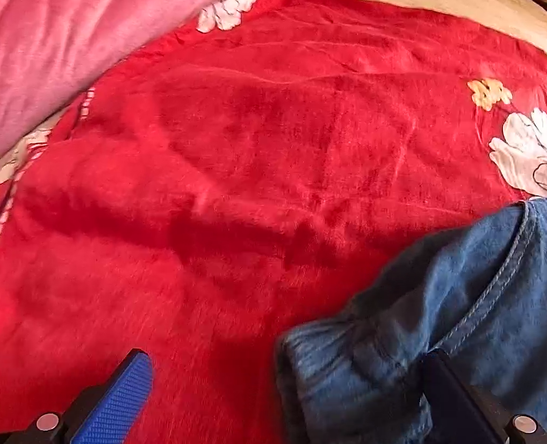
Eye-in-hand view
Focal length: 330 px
Query: Tell me how far into the scene point (30,220) sits, measured from the camera.
Result: About 15.6 centimeters.
Query: For point (107,179) and point (242,369), which is farther from the camera?
Result: Point (107,179).
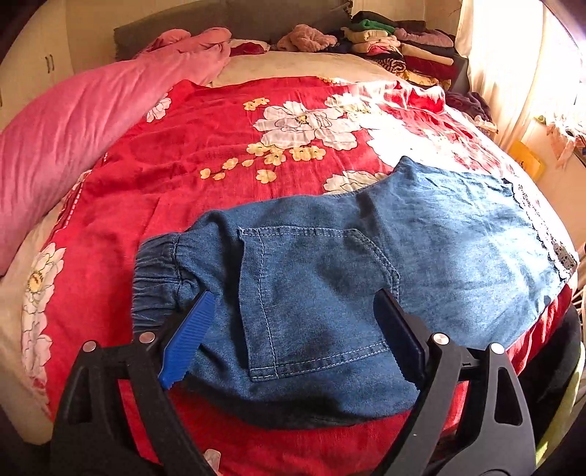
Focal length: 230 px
Query: Tell me how far into the scene point (235,71) sits, measured from the camera.
Result: About 74.6 centimeters.
Query: For point (287,190) and point (338,412), which is farther from the camera?
Result: Point (287,190).
